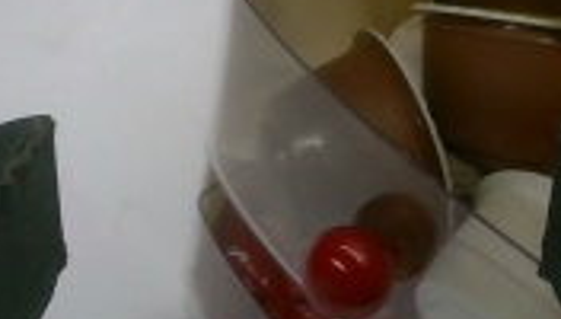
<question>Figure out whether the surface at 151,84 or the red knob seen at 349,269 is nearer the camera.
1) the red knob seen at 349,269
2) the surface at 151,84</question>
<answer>1</answer>
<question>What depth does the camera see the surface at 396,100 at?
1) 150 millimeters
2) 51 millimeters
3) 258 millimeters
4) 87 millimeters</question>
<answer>1</answer>
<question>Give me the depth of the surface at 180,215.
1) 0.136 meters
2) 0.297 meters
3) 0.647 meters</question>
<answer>2</answer>
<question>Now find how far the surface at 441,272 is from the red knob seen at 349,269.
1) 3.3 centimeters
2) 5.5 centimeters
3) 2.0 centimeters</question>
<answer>3</answer>
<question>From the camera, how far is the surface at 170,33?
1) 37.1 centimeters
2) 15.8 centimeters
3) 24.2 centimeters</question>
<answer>1</answer>
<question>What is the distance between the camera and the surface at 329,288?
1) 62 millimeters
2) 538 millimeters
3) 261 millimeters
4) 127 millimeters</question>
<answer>4</answer>
